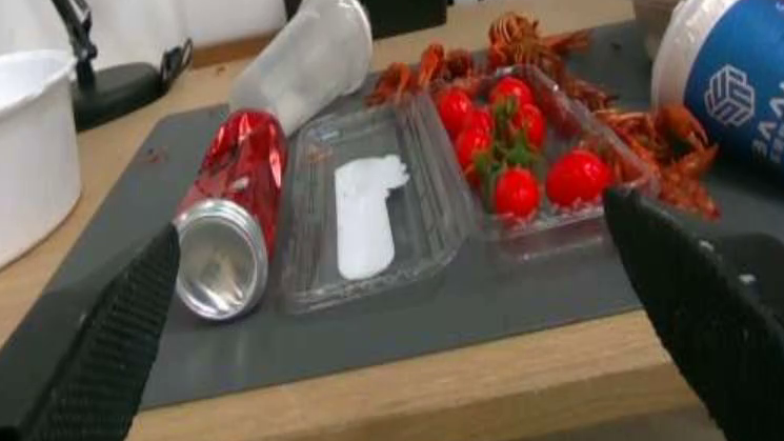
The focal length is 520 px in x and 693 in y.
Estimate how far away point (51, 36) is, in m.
0.821
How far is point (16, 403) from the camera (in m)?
0.069
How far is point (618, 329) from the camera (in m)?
0.233
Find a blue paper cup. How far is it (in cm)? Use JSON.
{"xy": [767, 93], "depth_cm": 28.8}
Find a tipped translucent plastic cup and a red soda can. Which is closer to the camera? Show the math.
Tipped translucent plastic cup: at (309, 55), depth ≈ 49.3 cm
Red soda can: at (235, 209), depth ≈ 26.8 cm
Depths: 26.8 < 49.3
Answer: red soda can
